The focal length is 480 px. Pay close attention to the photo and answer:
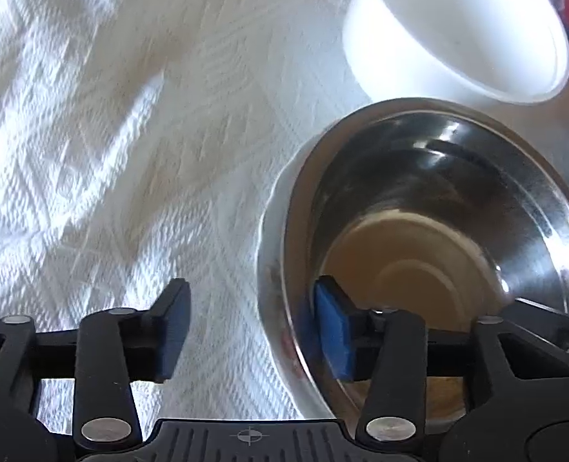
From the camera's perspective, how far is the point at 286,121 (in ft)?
0.841

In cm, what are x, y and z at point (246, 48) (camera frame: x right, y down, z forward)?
(-2.1, -10.3, 26.0)

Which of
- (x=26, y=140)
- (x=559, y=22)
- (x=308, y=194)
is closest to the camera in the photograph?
(x=308, y=194)

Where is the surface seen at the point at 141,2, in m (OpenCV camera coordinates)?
(-0.070, -0.112, 0.211)

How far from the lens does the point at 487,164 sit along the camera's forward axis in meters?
0.210

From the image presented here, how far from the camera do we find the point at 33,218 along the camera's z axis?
0.181m

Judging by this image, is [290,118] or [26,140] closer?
[26,140]

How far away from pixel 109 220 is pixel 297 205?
81 millimetres

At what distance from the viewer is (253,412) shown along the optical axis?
19.3 centimetres

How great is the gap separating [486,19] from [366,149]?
0.198 m

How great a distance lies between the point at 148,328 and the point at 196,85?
0.164m

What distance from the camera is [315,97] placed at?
0.271m

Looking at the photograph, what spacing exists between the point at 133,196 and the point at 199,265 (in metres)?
0.040

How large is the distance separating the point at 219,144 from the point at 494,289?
0.508 feet

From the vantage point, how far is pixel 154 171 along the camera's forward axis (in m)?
0.202

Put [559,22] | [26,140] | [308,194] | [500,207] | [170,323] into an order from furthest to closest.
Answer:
[559,22] > [500,207] > [26,140] > [308,194] > [170,323]

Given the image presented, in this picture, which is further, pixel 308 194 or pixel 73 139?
pixel 73 139

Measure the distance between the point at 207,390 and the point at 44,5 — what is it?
7.32 inches

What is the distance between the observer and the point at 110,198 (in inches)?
7.39

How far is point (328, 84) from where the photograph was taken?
27.8 cm

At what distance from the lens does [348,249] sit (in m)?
0.204

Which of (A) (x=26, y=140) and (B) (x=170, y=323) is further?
(A) (x=26, y=140)

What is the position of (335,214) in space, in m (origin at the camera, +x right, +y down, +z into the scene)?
(0.020, -0.006, 0.195)
